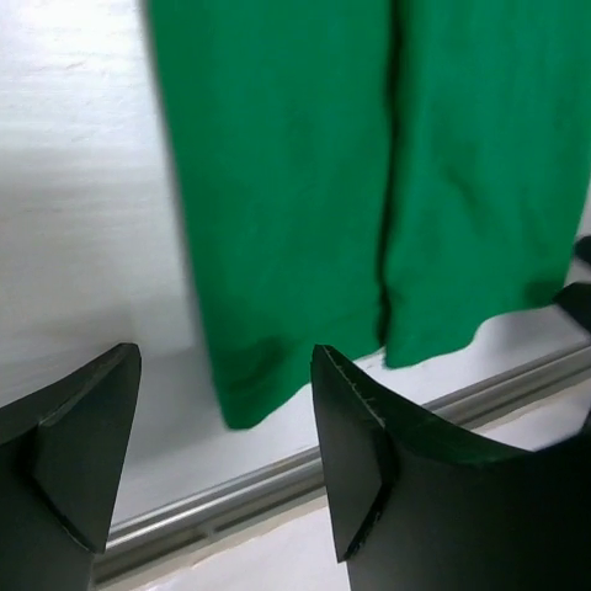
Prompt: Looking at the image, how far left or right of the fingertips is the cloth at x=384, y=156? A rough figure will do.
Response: 0.05 metres to the right

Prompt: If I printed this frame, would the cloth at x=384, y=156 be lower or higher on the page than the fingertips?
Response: higher

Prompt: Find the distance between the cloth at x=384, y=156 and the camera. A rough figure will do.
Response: roughly 0.17 metres

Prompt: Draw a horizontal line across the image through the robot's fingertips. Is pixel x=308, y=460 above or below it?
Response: below

